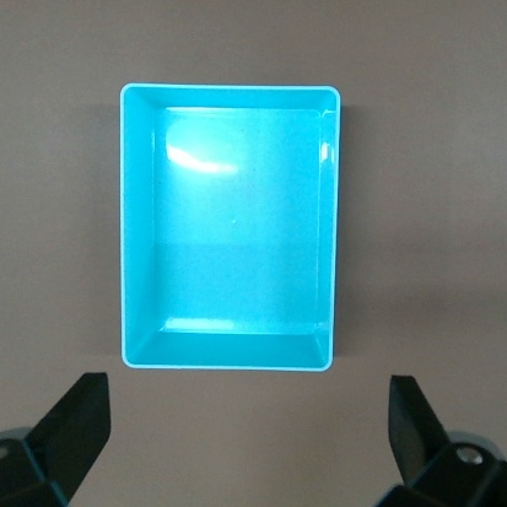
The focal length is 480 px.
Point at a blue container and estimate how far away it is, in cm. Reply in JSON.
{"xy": [230, 171], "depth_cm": 62.6}
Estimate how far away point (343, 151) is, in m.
0.62
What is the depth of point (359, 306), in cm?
64.2
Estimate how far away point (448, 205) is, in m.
0.63
